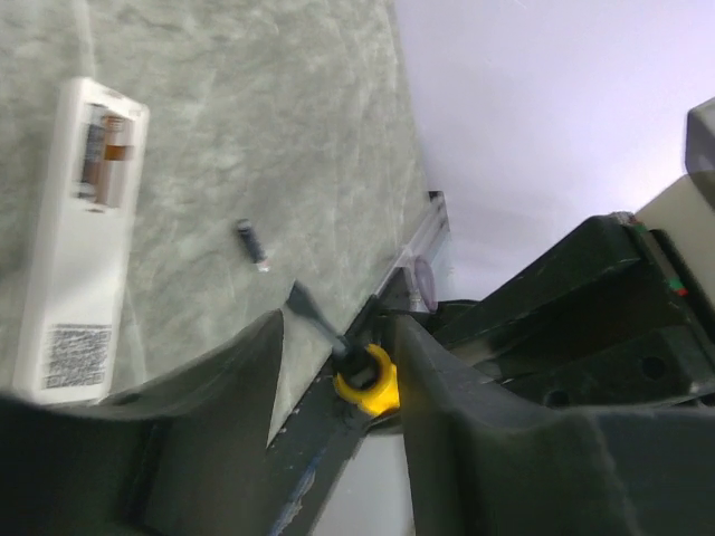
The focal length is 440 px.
Q1. closer one? pixel (446, 152) / pixel (69, 194)
A: pixel (69, 194)
B: pixel (446, 152)
A1. A

Q2. What's the depth to pixel (258, 270)?
A: 33.3 centimetres
B: 60.3 centimetres
A2. A

Q3. Say the depth of pixel (463, 38).
A: 55.1 centimetres
B: 25.1 centimetres
C: 120.6 centimetres
A3. A

